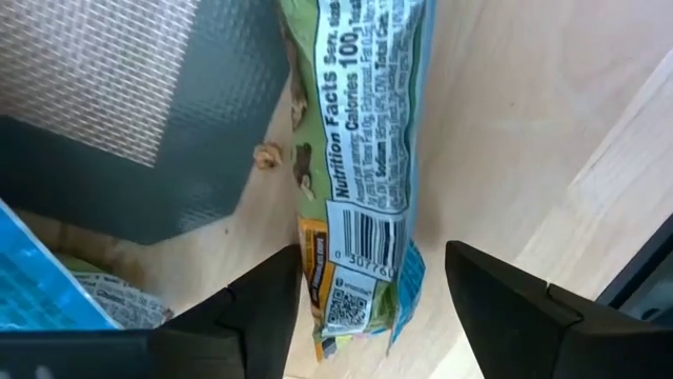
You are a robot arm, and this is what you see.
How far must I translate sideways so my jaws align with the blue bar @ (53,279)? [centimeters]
7.6 centimeters left

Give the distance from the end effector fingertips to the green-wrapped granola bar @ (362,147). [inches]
About 1.8 inches

